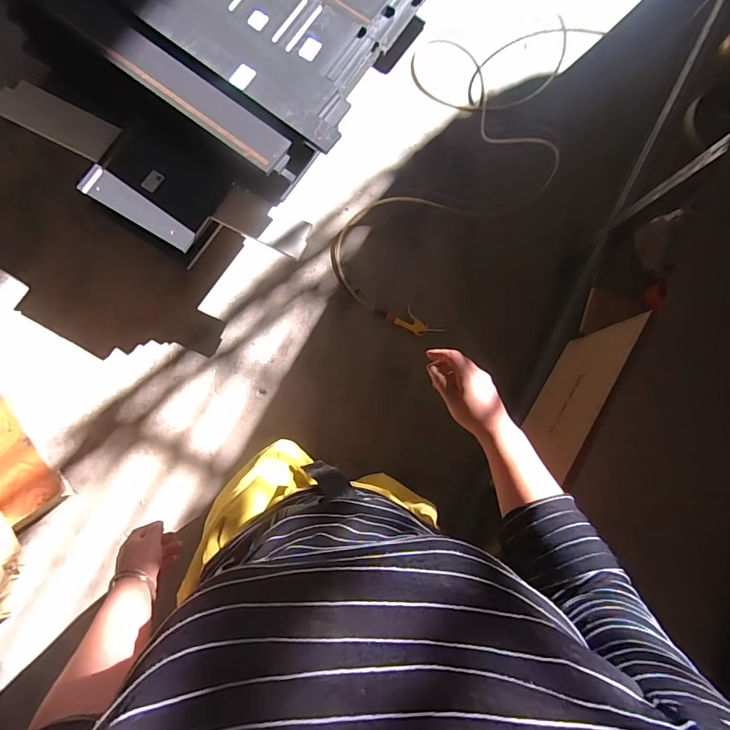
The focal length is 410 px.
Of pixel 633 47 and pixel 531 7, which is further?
pixel 531 7

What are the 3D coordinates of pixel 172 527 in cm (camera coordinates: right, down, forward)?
(-60.5, 51.0, 128.1)

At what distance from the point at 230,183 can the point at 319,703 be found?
125.2 cm

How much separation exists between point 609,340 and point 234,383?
1107 mm

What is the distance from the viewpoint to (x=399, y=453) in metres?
1.49

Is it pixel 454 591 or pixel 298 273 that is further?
pixel 298 273

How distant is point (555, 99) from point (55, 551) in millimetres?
2251

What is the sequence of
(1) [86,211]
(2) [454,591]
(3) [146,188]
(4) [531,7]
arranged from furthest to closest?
1. (4) [531,7]
2. (1) [86,211]
3. (3) [146,188]
4. (2) [454,591]

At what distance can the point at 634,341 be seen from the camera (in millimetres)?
897

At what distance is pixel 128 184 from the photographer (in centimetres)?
112.8

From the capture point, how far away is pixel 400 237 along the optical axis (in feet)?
4.92

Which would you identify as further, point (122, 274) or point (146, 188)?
point (122, 274)

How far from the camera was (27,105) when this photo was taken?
1133 mm

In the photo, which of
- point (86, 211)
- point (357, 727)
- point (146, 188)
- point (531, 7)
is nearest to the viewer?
point (357, 727)

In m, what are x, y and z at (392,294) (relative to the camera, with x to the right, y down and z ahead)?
(0.101, -0.254, 1.477)

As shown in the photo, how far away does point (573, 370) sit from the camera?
41.50 inches

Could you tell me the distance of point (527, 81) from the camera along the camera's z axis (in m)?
1.53

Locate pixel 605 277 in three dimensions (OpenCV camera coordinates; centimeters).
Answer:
(68.3, -24.9, 116.3)

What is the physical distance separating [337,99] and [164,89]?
17.40 inches

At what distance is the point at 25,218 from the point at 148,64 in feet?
2.15

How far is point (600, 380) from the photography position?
0.91 metres

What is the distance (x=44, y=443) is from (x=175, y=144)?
96.3 centimetres

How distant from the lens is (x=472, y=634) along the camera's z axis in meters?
0.22
